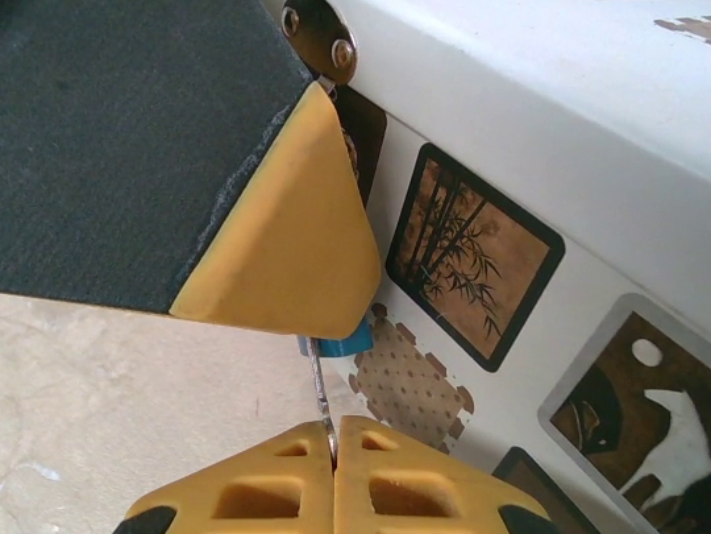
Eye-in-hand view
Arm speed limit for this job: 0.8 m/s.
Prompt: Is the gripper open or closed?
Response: Closed, or nearly so

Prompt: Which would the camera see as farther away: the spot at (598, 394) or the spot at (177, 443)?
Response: The spot at (177, 443)

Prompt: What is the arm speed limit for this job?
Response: 0.8 m/s

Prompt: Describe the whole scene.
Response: A yellow-orange gripper reaches in from the bottom edge, with a thin metal piece at its tips. Ahead of it are a dark flat panel with a yellow-orange corner piece and a white surface decorated with pictures, including bamboo and a white animal. A pale, mottled surface lies below.

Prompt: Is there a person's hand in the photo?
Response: No

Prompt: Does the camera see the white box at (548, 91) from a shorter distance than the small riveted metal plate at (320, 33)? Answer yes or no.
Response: Yes

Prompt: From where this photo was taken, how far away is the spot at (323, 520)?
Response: Roughly 6.2 cm

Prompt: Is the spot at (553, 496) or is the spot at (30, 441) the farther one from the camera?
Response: The spot at (30, 441)

